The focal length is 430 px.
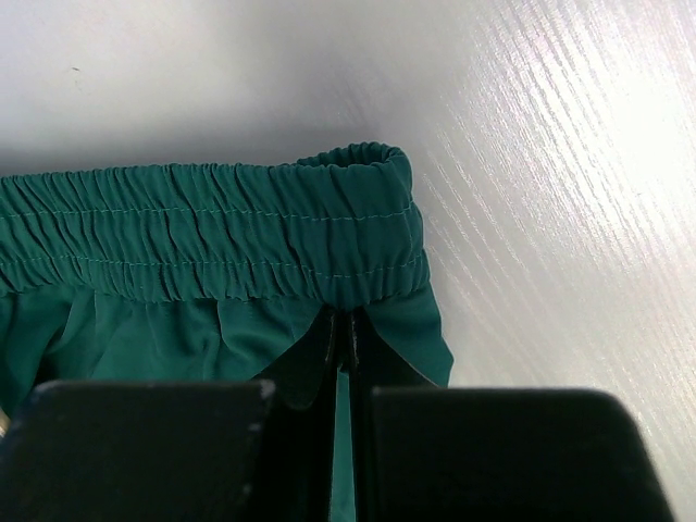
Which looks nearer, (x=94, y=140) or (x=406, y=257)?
(x=406, y=257)

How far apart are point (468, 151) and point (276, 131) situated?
63 millimetres

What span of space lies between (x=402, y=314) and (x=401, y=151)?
52 millimetres

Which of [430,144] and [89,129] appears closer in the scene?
[430,144]

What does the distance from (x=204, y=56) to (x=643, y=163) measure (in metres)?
0.139

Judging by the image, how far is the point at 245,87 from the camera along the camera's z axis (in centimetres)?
13.8

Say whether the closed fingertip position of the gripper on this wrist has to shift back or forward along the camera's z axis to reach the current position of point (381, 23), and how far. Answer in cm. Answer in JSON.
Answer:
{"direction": "back", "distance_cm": 2.6}

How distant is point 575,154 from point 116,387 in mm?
134

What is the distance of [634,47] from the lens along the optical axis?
11.4 centimetres

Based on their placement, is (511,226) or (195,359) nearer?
(511,226)

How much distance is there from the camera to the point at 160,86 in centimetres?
14.3

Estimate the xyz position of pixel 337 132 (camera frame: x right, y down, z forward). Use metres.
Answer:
(-0.004, -0.042, 0.138)

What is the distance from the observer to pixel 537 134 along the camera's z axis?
0.417 ft

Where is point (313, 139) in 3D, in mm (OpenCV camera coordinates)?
(-12, -40, 141)

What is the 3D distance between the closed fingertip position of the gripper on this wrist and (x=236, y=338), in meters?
0.041

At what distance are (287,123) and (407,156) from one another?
1.60 inches

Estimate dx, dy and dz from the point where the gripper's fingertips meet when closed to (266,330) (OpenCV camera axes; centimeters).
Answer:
(-2.7, 0.7, 0.3)

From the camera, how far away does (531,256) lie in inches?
5.62

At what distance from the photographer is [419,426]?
0.032 m

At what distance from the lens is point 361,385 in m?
0.078

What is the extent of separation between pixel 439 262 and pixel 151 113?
11.4 cm

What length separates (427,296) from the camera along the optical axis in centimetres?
14.2

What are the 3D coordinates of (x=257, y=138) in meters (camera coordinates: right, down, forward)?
(-0.031, -0.041, 0.144)

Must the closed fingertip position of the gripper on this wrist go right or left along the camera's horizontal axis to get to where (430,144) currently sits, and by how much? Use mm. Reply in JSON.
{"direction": "right", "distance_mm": 28}

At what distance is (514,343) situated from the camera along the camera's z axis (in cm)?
15.7
